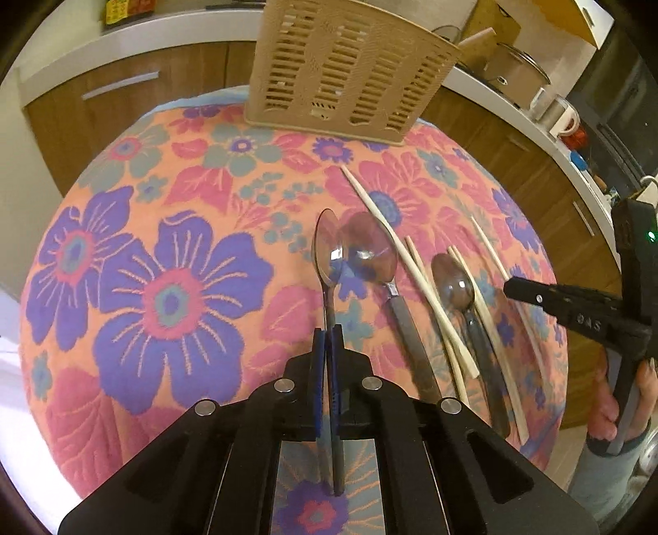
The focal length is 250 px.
- Depth reading at point (525, 170)? Report lengths in centimetres. Leave out the unit.
= 67.0
- If you measured from the camera, would point (237, 409) or point (437, 115) be closer?
= point (237, 409)
- In terms of distance from the camera, does point (130, 280) exceed point (231, 425)? Reply YES or NO.
= YES
- Kindly provide the distance between point (437, 115) and point (130, 280). Report lengths in centimetres. Leave out the unit.
= 59.9
- How far away does point (182, 294) sit from the point where this was shot? Report lengths in centimetres. Leave out the unit.
= 12.4
